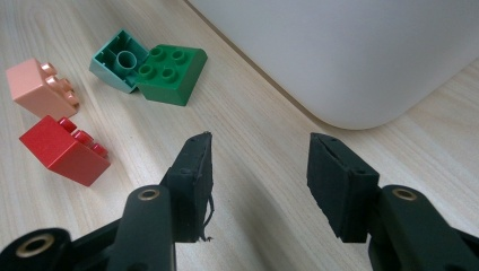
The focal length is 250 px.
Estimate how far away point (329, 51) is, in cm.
10.1
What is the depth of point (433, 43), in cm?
8.6
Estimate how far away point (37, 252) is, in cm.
5.1
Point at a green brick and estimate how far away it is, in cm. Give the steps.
Pixel: (172, 67)
Opposite edges: (139, 68), (196, 78)
Size in the image = sqrt((196 - 139)**2 + (78 - 68)**2) = 58 px
True size ~ 3.8 cm
Depth = focal length * true size / size in the image = 250 * 3.8 / 58 = 16.4 cm
